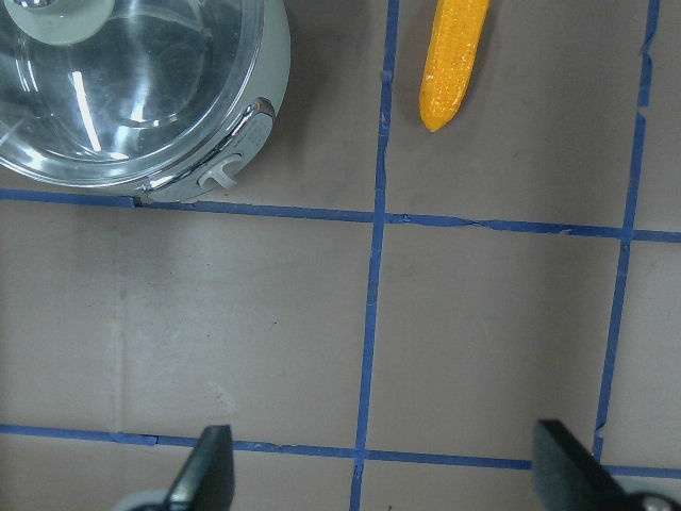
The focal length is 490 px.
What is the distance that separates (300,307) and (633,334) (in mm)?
324

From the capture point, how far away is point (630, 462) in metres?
0.490

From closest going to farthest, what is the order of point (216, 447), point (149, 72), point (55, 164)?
1. point (216, 447)
2. point (55, 164)
3. point (149, 72)

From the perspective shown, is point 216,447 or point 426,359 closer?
point 216,447

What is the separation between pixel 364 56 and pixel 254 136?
14.7cm

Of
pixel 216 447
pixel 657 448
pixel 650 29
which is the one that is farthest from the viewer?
pixel 657 448

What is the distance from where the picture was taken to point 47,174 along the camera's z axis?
340 millimetres

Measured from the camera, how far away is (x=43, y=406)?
0.490 meters

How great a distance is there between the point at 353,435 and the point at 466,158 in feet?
0.958

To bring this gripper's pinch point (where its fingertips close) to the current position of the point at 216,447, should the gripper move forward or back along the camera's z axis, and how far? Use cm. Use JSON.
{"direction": "back", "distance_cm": 2.9}

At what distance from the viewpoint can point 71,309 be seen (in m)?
0.479

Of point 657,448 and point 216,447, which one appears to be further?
point 657,448

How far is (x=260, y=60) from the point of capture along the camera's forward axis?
0.331m

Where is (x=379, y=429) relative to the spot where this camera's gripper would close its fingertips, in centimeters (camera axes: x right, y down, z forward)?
(2.1, 11.6, 32.9)

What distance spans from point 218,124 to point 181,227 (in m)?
0.167

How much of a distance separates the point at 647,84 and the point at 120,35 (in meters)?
0.459

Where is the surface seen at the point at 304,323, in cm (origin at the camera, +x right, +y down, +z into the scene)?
(-4.1, 6.9, 47.8)

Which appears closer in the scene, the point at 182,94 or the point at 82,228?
the point at 182,94

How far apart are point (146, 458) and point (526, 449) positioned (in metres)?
0.381

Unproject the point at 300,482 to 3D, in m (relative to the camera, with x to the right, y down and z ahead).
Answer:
(-0.047, 0.233, 0.497)

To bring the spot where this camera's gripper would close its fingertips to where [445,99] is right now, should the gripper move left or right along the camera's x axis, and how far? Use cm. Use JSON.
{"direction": "right", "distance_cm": 7.3}

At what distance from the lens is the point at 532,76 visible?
0.449 metres

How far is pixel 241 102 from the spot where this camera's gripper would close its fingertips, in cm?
24.9

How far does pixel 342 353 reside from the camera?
0.481 meters

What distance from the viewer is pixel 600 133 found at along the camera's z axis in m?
0.454

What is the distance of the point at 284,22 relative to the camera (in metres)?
0.360

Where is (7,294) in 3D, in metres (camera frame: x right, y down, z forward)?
(-0.331, 0.041, 0.478)
